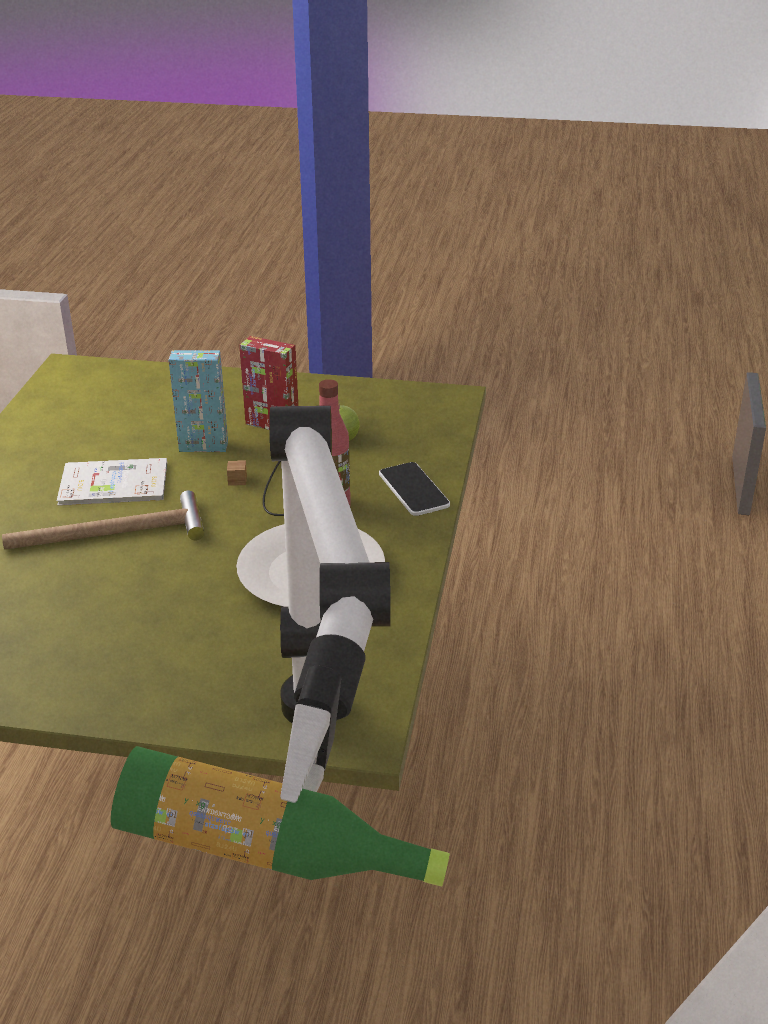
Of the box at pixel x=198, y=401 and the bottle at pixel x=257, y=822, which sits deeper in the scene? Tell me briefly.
The box is the more distant one.
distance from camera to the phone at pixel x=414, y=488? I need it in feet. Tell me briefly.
Approximately 7 feet.
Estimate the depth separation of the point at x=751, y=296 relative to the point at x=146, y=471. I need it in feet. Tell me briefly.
By about 7 feet.
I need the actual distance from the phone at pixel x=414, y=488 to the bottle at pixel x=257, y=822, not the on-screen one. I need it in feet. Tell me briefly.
4 feet
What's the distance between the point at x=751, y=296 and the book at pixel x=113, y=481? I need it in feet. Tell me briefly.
~10 feet
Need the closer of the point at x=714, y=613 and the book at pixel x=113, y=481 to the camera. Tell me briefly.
The book at pixel x=113, y=481 is nearer the lens.
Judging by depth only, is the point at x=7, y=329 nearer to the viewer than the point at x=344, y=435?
No.
